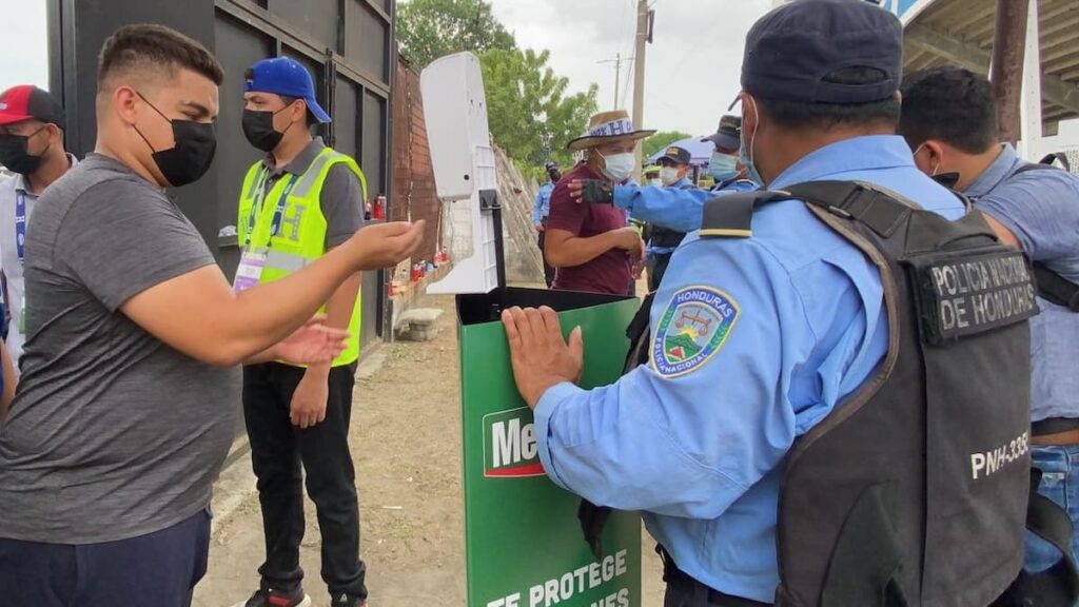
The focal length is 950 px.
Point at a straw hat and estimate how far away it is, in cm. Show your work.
Position in the image: (608, 131)
Edges: (566, 144), (654, 131)
Size in pixels = √((654 − 566)² + (144 − 131)²) = 89 px
Actual size ≈ 29.8 cm
Depth = focal length × actual size / size in pixels = 950 × 29.8 / 89 = 318.1 cm
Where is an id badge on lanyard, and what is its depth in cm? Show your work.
Position in the image: (20, 251)
Edges: (19, 190), (23, 334)
Size in pixels = √((23 − 19)² + (334 − 190)²) = 144 px
Actual size ≈ 37.8 cm
Depth = focal length × actual size / size in pixels = 950 × 37.8 / 144 = 249.4 cm
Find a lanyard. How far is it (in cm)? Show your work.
Position in the image: (276, 211)
Edges: (248, 246), (293, 175)
Size in pixels = √((293 − 248)² + (246 − 175)²) = 84 px
Actual size ≈ 21.4 cm
Depth = focal length × actual size / size in pixels = 950 × 21.4 / 84 = 242.0 cm
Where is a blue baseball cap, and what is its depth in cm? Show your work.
Position in the image: (285, 82)
Edges: (252, 66), (329, 115)
Size in pixels = √((329 − 252)² + (115 − 66)²) = 91 px
Actual size ≈ 24.3 cm
Depth = focal length × actual size / size in pixels = 950 × 24.3 / 91 = 253.7 cm
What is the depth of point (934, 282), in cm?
133.6
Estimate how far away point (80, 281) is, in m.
1.577
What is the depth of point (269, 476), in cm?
255.2
